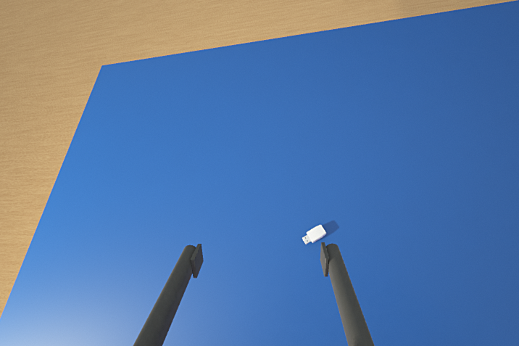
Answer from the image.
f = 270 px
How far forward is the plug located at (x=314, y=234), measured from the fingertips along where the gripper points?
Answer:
10.4 centimetres
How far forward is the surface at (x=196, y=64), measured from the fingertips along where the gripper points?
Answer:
34.3 centimetres
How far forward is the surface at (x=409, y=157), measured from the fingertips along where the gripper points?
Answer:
14.9 centimetres
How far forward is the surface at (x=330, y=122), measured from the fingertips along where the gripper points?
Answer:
20.5 centimetres
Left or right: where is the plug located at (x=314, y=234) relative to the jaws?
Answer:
right
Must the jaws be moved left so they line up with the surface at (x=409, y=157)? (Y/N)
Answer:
N
